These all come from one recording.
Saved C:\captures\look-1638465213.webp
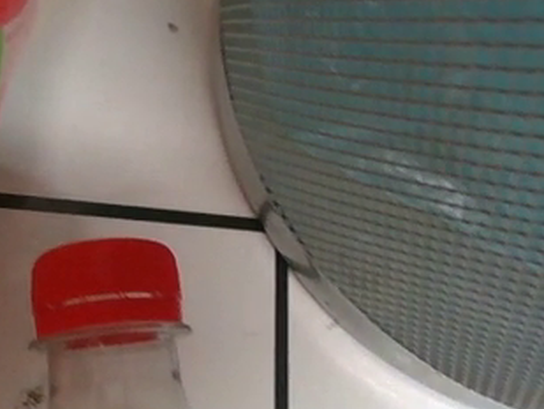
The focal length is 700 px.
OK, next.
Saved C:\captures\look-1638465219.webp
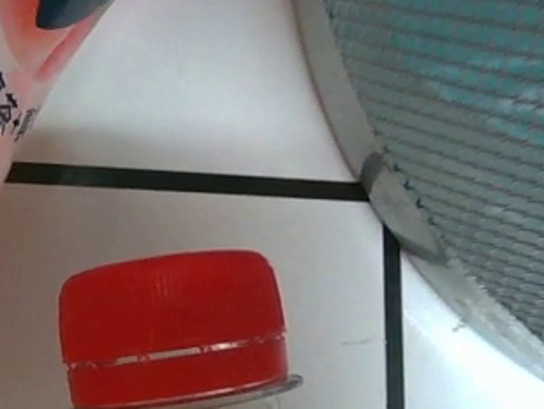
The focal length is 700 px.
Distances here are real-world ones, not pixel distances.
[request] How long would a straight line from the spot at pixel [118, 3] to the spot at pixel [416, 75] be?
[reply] 60 mm
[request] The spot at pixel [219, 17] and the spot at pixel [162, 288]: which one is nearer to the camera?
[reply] the spot at pixel [162, 288]
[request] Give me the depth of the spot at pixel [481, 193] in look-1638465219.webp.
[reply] 111 mm
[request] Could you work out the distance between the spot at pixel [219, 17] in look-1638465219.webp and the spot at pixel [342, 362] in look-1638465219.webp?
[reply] 71 mm
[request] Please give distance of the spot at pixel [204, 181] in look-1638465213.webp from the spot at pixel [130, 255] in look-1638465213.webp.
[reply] 61 mm
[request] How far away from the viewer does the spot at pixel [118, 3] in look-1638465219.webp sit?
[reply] 135 mm
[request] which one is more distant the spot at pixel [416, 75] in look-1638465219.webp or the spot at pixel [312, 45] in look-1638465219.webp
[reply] the spot at pixel [312, 45] in look-1638465219.webp
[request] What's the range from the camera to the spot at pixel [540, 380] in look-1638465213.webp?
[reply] 147 mm
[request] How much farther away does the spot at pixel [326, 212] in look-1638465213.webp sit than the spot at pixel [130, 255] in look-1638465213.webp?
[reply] 30 mm
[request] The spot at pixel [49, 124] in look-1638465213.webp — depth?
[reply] 181 mm
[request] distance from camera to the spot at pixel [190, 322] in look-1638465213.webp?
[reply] 175 mm
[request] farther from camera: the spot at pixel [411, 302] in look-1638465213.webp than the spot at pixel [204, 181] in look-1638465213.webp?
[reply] no
